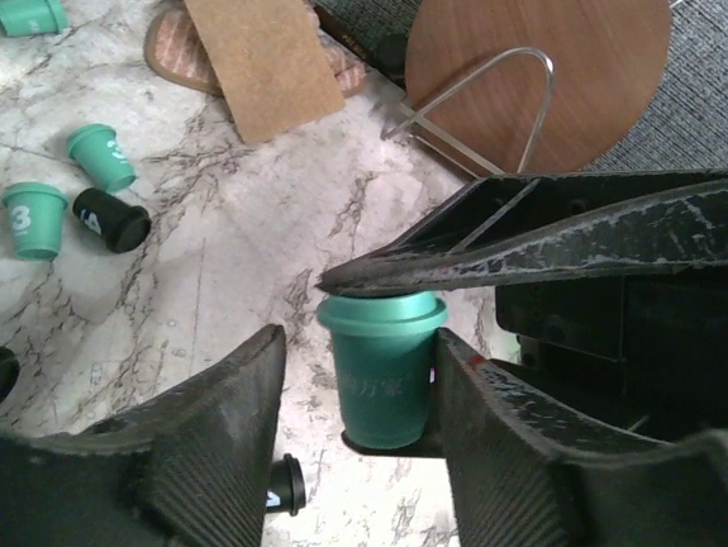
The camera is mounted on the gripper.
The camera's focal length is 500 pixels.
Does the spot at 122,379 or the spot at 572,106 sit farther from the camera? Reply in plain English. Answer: Of the spot at 122,379 and the spot at 572,106, the one farther from the camera is the spot at 572,106.
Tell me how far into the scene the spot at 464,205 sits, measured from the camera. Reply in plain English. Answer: The distance between the camera and the spot at 464,205 comes out to 6.7 inches.
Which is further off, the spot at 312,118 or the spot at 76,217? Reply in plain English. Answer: Measured from the camera, the farther of the spot at 312,118 and the spot at 76,217 is the spot at 312,118.
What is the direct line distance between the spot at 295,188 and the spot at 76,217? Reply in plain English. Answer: Straight-line distance, the spot at 295,188 to the spot at 76,217: 7.0 inches.
